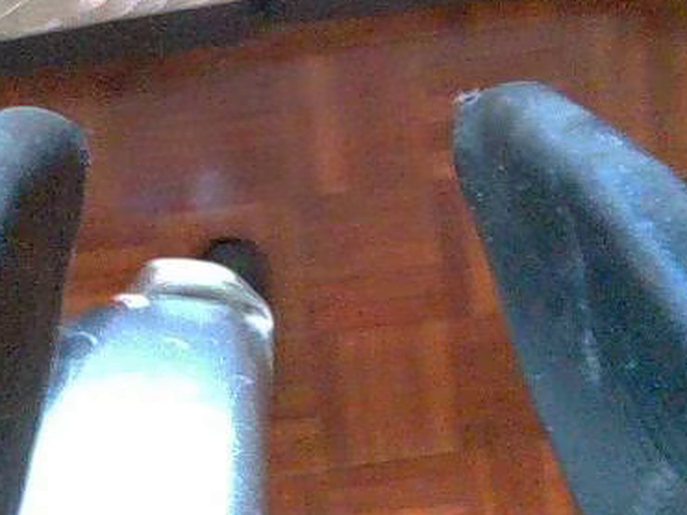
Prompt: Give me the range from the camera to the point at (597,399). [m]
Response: 0.073 m

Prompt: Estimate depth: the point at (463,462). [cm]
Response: 77.4 cm

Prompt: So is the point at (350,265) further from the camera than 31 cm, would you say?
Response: yes

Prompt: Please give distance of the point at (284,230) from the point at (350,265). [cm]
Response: 7.1 cm

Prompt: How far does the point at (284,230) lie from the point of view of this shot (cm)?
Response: 69.1 cm

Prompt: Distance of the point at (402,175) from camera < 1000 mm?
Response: yes

